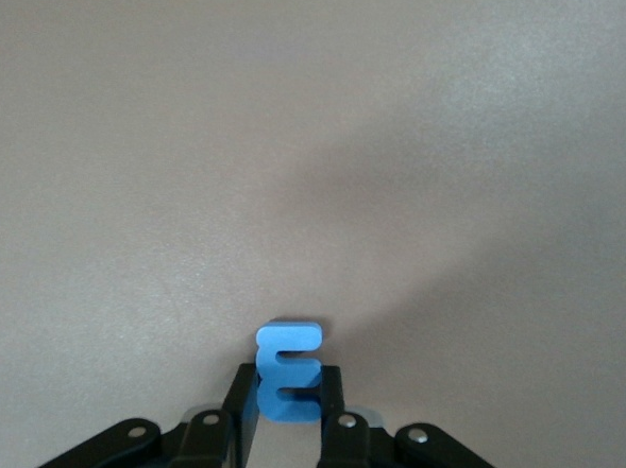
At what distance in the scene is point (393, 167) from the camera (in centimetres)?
16.0

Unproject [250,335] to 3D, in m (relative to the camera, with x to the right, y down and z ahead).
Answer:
(-0.025, 0.041, 0.163)

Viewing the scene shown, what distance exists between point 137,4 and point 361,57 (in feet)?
0.30

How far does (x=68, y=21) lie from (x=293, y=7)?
0.09 metres

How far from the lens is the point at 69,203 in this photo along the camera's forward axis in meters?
0.17

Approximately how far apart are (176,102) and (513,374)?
0.558ft

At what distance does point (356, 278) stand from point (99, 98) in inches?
4.97

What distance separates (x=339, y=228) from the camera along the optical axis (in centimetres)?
16.1

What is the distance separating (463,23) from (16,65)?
0.18 m

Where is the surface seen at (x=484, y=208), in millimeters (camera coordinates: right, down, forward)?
(66, -10, 158)

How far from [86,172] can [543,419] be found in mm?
206

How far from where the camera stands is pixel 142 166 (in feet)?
0.54

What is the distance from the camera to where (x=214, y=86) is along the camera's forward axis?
0.538 ft

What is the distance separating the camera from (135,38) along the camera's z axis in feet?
0.55

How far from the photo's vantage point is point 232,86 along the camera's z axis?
6.44 inches

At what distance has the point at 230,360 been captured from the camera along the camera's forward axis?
164 mm

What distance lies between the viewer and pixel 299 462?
16.2cm

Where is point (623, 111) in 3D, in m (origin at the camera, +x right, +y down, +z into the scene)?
(0.117, -0.046, 0.155)
